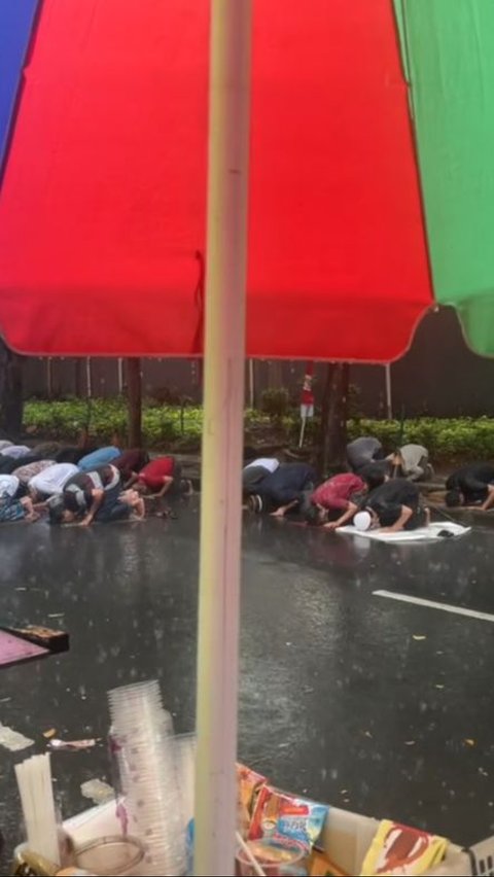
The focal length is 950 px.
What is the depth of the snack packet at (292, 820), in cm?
286.5
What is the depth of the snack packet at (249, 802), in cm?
296.9
